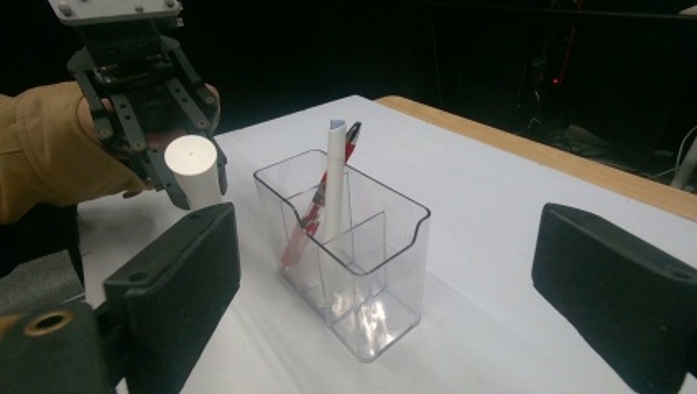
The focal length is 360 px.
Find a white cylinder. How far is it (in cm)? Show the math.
Position in the image: (189, 151)
Edge pixels: (174, 178), (216, 164)
Apparent size = sqrt((216 - 174)^2 + (178 - 164)^2) = 44 px
True size ≈ 2.4 cm
Depth = focal length * true size / apparent size = 360 * 2.4 / 44 = 19.6 cm
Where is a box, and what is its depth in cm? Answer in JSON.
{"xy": [357, 274], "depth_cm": 19.9}
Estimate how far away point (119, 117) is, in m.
0.234
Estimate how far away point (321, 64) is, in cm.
131.5
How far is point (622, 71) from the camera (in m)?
1.620
